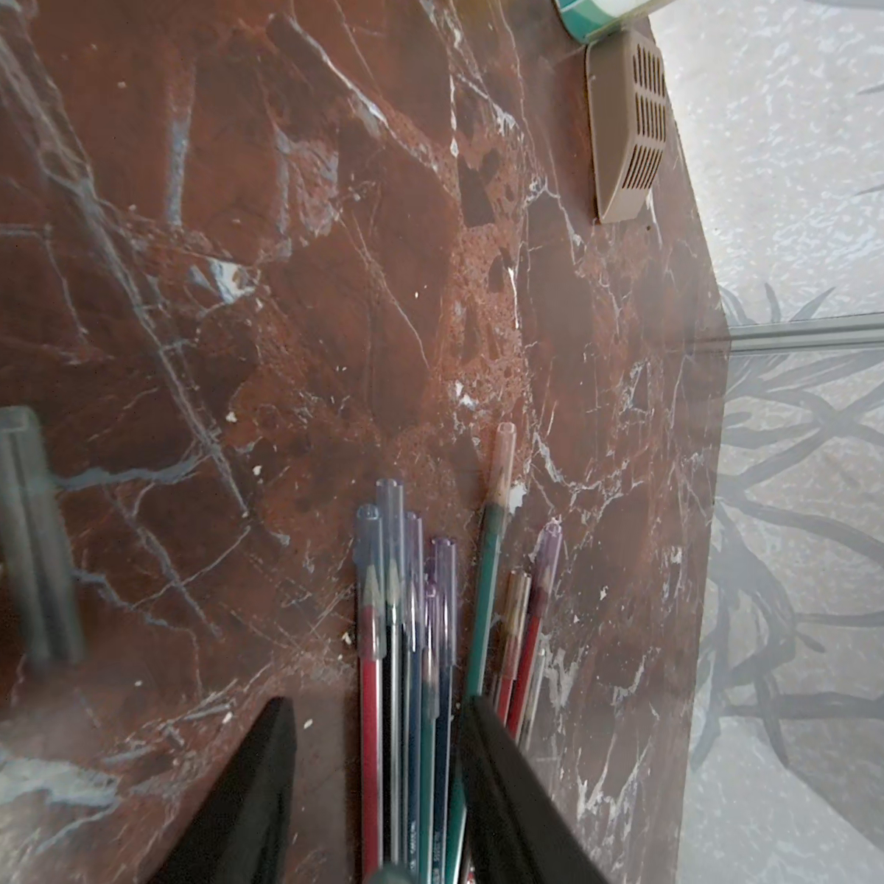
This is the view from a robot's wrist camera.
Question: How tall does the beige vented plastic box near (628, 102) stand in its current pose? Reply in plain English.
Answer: Its top is 2.4 centimeters up.

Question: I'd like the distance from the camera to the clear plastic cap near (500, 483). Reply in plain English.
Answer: Depth: 22.2 centimeters.

